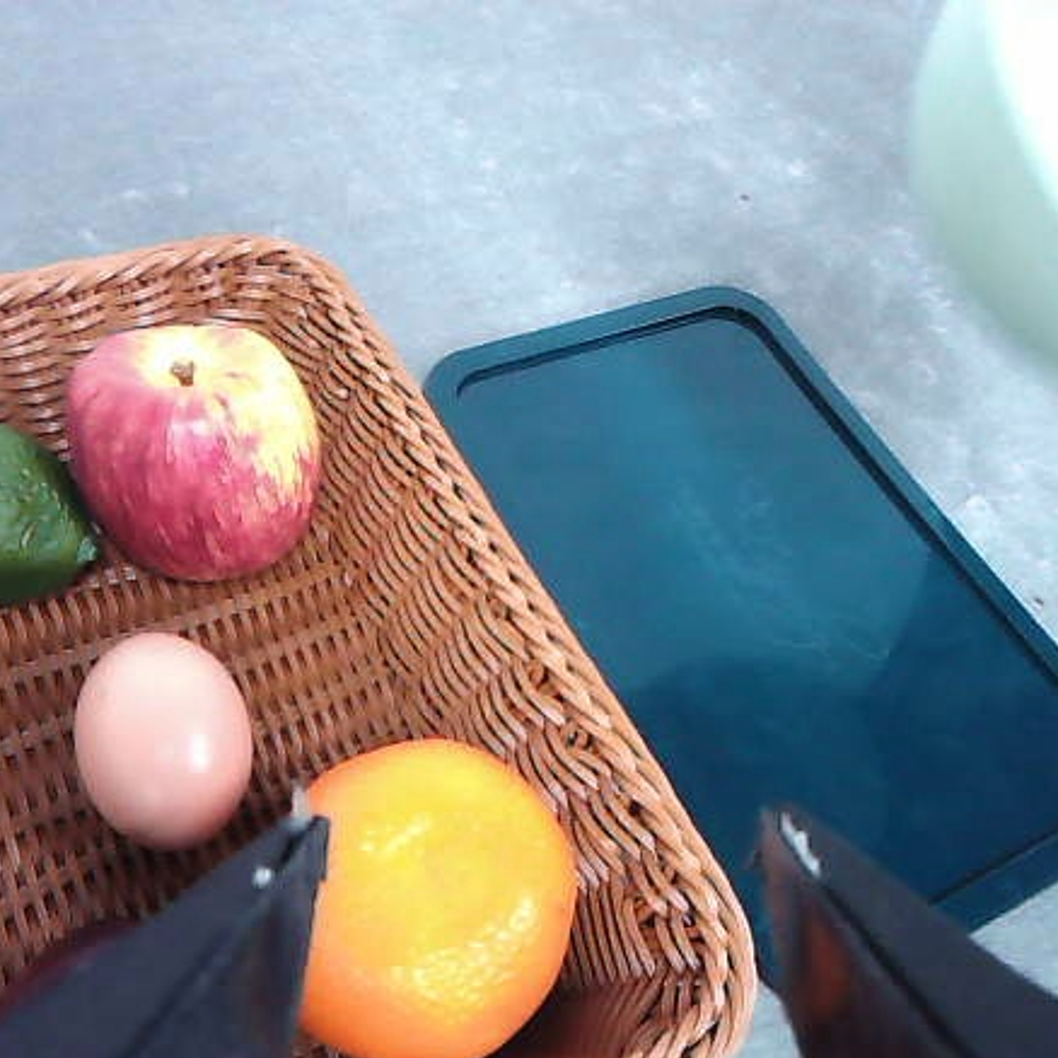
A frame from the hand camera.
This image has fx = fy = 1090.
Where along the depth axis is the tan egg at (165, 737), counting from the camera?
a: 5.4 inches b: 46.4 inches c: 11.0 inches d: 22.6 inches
c: 11.0 inches
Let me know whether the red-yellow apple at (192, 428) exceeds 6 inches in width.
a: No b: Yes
a: No
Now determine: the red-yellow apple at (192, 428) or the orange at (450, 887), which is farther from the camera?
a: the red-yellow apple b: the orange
a: the red-yellow apple
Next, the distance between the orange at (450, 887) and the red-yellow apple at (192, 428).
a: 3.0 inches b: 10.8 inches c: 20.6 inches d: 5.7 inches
d: 5.7 inches
